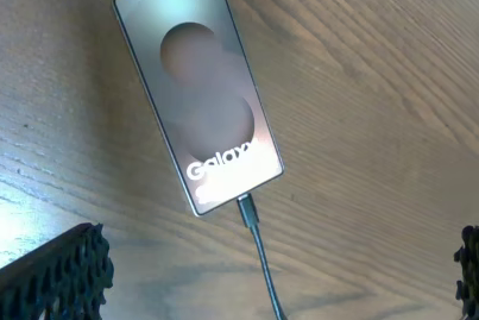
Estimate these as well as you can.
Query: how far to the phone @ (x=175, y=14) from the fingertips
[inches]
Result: The distance separating the phone from the fingertips is 8.4 in.
